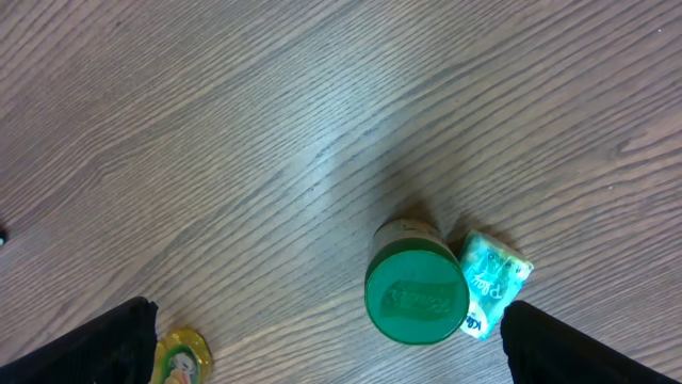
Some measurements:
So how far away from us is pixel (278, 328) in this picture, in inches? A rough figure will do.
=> In camera coordinates, pixel (278, 328) has a depth of 13 in.
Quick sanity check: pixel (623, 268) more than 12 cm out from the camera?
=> yes
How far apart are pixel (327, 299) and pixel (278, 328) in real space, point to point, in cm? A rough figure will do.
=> Between pixel (327, 299) and pixel (278, 328), the distance is 6 cm.
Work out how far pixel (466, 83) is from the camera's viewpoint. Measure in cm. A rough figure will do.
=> Pixel (466, 83) appears at a camera distance of 27 cm.
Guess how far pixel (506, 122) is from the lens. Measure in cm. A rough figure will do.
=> Pixel (506, 122) sits 27 cm from the camera.
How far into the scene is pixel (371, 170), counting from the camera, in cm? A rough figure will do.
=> In this image, the depth of pixel (371, 170) is roughly 29 cm.
